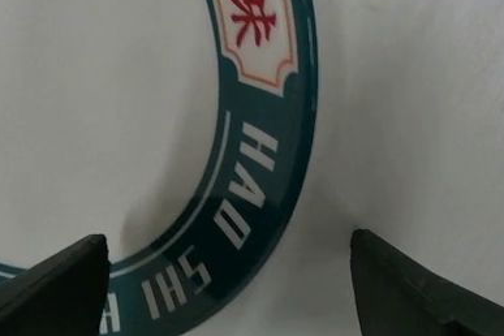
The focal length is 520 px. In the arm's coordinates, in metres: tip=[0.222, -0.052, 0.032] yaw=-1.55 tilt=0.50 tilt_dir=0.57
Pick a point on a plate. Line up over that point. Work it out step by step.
Plate: at (93, 64)
Where the gripper would land: (229, 242)
Error right in the picture ≈ -0.037 m
Error up in the picture ≈ 0.050 m
Picture right, in the arm's axes = (cos(yaw), sin(yaw)) = (cos(-1.55), sin(-1.55)) = (0.021, -1.000)
Picture up, in the arm's axes = (-sin(yaw), cos(yaw)) = (1.000, 0.021)
Move = error right * picture right + error up * picture up = -0.037 * (0.021, -1.000) + 0.050 * (1.000, 0.021) = (0.049, 0.038) m
Goal = tip + move = (0.222, -0.052) + (0.049, 0.038) = (0.271, -0.014) m
Length of the move = sqrt(0.049^2 + 0.038^2) = 0.062 m
Lined up before the move (within 0.02 m)? 0.062 >= 0.02, so no
